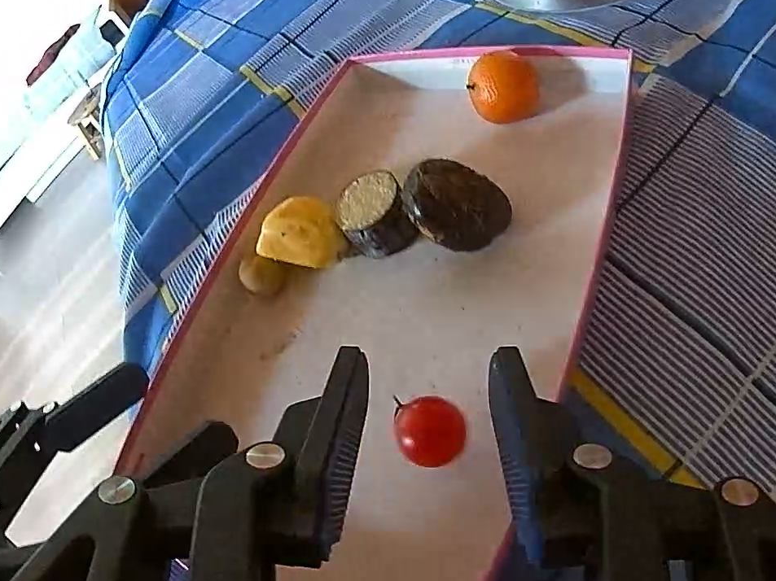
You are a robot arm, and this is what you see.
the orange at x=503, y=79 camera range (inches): 9.6
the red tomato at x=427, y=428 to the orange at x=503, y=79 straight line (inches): 6.7
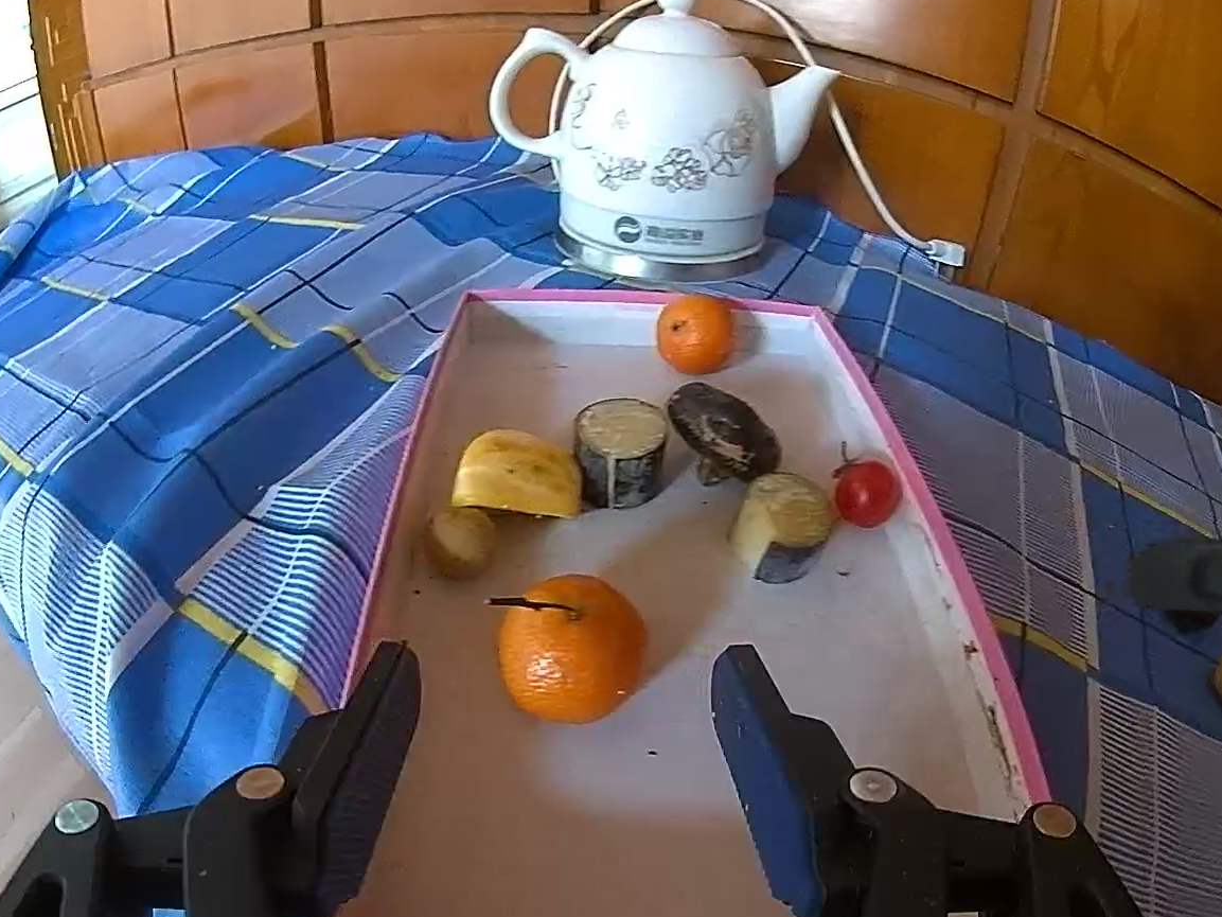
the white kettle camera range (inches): 13.5
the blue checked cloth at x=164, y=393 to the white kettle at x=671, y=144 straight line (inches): 12.4
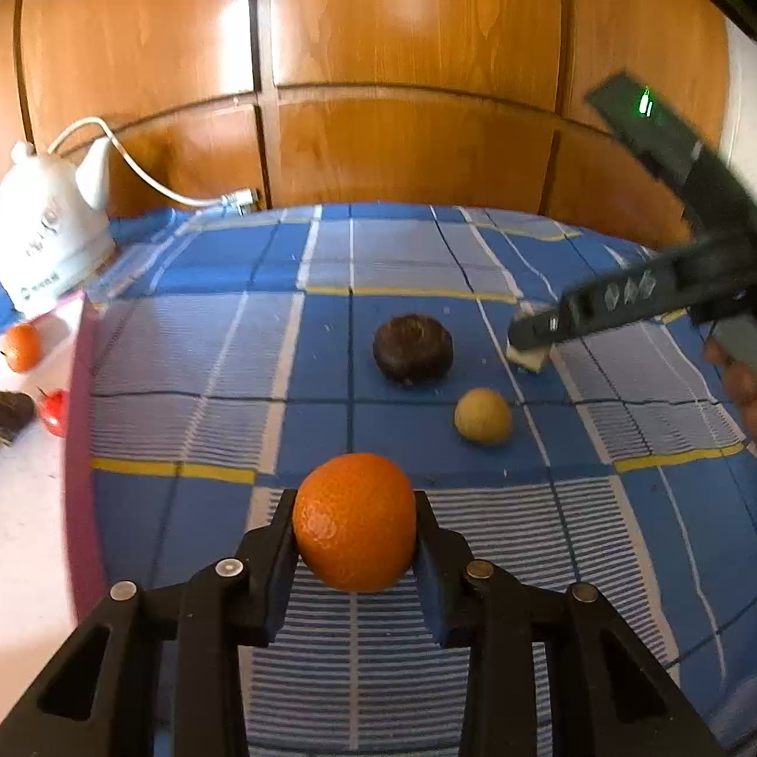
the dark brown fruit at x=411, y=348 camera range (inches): 7.0
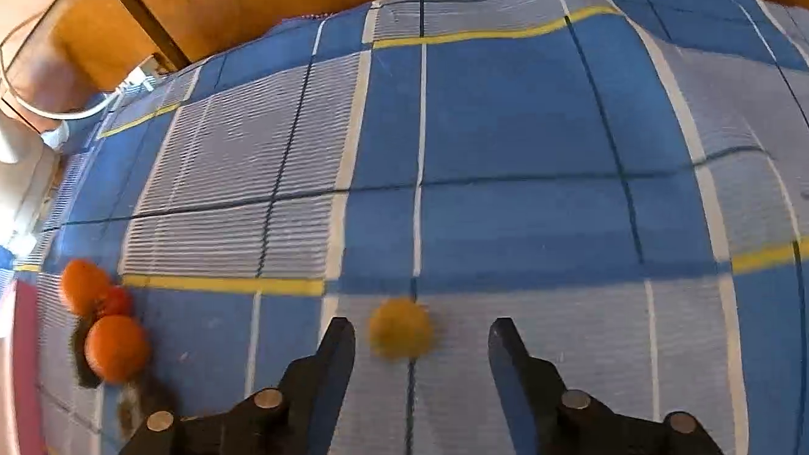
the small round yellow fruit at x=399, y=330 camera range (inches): 5.1
